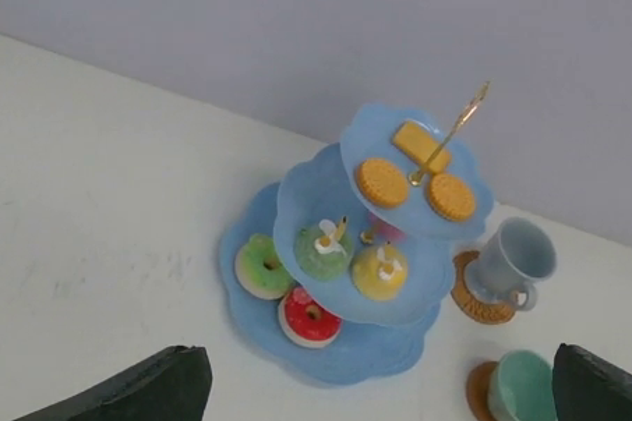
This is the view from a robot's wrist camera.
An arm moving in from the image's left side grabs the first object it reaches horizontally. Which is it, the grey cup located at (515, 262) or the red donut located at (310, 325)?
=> The red donut
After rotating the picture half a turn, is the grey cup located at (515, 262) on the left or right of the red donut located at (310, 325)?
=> Left
